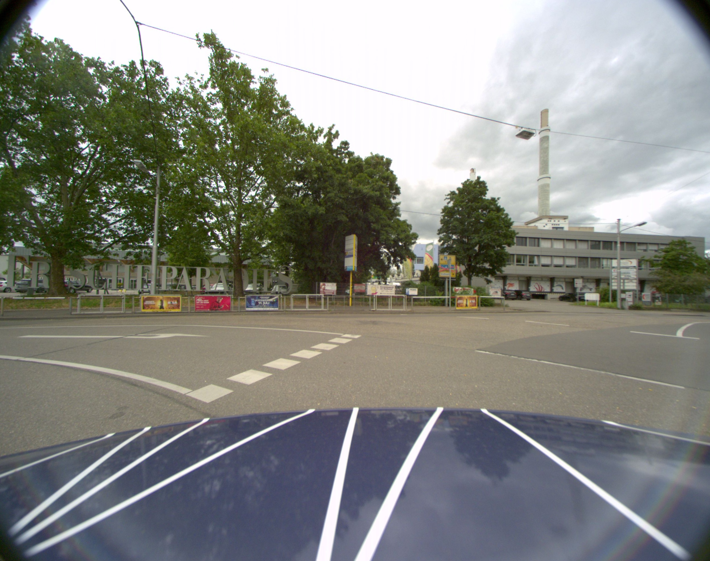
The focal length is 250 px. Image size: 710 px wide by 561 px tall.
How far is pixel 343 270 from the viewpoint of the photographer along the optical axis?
66.1 feet

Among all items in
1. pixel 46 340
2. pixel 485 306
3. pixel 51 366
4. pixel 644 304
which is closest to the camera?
pixel 51 366

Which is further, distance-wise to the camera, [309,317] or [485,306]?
[485,306]

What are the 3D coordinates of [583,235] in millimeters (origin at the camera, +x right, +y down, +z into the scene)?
(41116, -8568, 45078)

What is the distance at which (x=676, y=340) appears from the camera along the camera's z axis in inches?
329

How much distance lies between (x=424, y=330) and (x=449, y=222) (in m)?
16.2

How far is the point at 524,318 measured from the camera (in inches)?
549

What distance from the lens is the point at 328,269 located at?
19010mm

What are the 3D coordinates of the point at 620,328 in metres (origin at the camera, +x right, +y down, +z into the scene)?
(11.57, 1.97, 10.92)

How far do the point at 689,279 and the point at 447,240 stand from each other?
102 ft

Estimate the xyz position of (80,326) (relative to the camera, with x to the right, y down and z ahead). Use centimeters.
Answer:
(-1080, 171, 975)

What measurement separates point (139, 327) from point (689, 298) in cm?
5086

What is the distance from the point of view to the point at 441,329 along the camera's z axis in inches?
377

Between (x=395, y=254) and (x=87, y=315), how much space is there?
19370 millimetres

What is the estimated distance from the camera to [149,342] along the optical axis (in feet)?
22.3

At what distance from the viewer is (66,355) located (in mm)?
5549

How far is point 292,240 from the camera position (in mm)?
16328

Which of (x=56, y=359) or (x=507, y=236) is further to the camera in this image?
(x=507, y=236)

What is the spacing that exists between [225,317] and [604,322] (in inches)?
776

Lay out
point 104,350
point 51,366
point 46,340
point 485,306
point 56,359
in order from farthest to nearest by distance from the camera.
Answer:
point 485,306
point 46,340
point 104,350
point 56,359
point 51,366

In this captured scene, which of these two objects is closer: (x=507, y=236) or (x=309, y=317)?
(x=309, y=317)

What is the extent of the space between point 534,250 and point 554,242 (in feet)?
15.3

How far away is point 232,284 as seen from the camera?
76.7 feet
